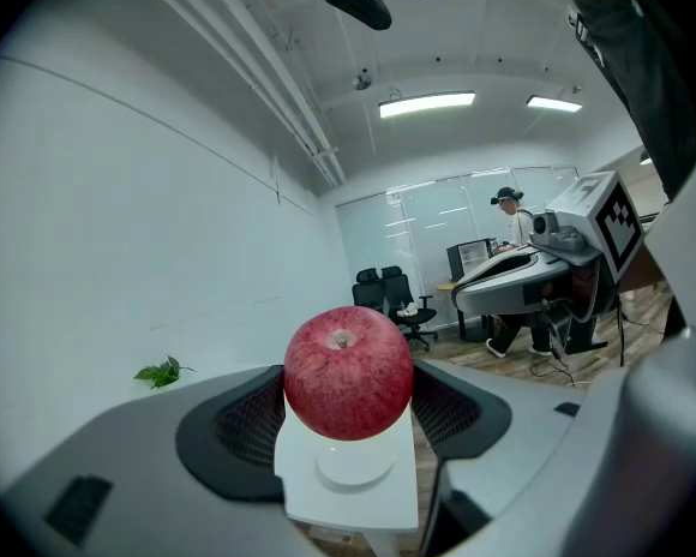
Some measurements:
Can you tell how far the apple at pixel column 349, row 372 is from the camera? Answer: 0.07 metres
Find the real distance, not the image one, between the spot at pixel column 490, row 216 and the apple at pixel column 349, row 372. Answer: 3.32 metres
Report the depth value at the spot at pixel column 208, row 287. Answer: 0.82 metres
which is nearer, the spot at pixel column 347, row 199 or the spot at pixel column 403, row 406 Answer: the spot at pixel column 403, row 406
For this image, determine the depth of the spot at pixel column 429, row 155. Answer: 2.47 metres
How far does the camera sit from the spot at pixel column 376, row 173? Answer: 2.66 metres
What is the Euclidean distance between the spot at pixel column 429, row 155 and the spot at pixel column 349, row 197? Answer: 1.48 metres
